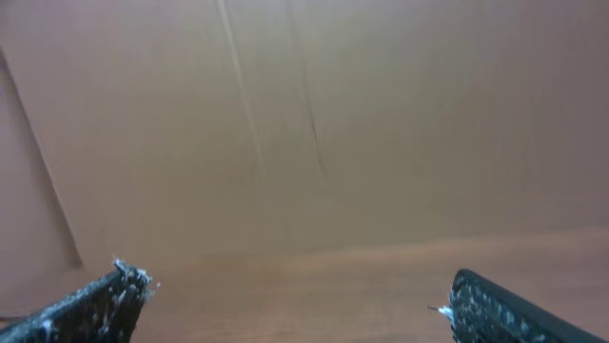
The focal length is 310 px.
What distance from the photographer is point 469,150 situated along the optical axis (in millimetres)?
552

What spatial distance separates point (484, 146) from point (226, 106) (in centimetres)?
51.5

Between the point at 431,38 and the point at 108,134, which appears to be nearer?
the point at 431,38

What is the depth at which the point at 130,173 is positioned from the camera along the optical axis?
0.807 meters

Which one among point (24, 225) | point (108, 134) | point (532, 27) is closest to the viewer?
point (532, 27)

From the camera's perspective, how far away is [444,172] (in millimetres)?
574

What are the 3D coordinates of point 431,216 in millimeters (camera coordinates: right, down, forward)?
(252, 91, 601)

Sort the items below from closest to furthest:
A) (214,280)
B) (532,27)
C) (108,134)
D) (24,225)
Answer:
(532,27), (214,280), (108,134), (24,225)

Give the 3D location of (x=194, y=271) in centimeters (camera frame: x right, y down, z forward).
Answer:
(-26.2, 24.6, 75.0)

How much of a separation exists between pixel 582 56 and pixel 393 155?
321 mm

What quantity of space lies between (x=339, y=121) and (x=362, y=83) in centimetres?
8.4

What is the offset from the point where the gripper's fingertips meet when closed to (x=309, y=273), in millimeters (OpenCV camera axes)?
(15, 167, 507)

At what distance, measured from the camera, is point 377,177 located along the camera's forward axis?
0.616 meters

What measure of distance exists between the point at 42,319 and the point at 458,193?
2.031ft

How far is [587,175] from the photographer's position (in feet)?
1.669

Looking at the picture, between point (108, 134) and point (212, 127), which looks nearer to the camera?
point (212, 127)

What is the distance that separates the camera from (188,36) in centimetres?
66.3

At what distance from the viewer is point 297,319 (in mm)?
479

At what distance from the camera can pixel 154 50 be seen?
0.697 meters

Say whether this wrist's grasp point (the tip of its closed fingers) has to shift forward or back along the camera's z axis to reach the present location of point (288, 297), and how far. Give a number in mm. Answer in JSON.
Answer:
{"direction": "forward", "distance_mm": 448}

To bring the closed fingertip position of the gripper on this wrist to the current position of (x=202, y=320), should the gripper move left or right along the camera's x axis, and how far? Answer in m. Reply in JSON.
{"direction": "left", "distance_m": 0.176}

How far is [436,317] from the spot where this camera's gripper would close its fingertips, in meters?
0.397

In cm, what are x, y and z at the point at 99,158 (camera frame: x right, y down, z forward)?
(-54.8, -3.0, 82.9)

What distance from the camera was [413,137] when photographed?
1.892 ft

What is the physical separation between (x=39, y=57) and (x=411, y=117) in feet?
3.096

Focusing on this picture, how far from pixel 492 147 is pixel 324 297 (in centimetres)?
39.1

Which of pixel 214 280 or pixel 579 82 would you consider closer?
pixel 579 82
